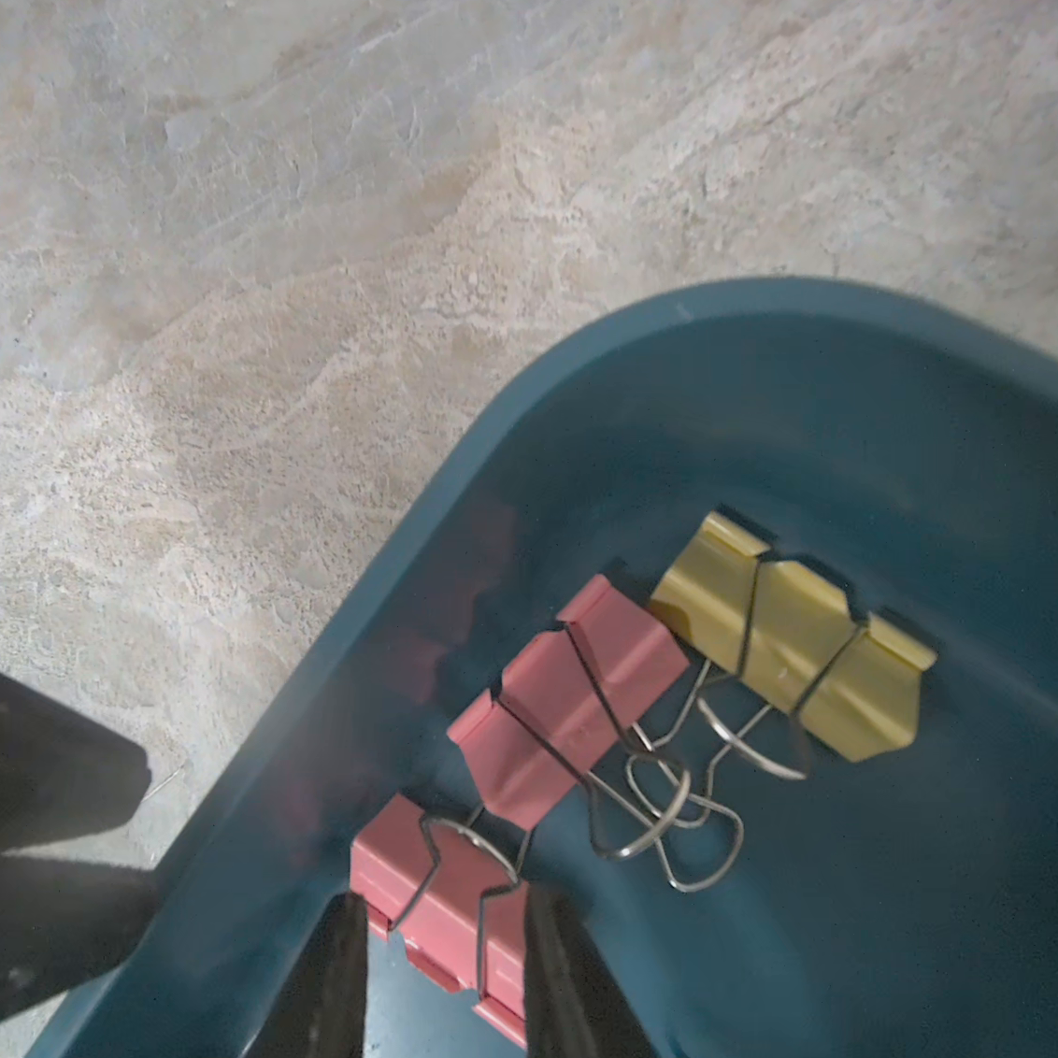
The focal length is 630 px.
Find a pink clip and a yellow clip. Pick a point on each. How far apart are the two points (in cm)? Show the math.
Pink clip: at (393, 863), depth ≈ 13.8 cm
Yellow clip: at (699, 602), depth ≈ 13.0 cm
Difference across the image ≈ 8.3 cm
Depth difference = 13.8 - 13.0 = 0.8 cm
Total distance = sqrt(difference across the image^2 + depth difference^2) = sqrt(8.3^2 + 0.8^2) = 8.3 cm
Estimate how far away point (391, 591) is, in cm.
9.8
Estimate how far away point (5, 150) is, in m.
0.236
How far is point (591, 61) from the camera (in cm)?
17.9
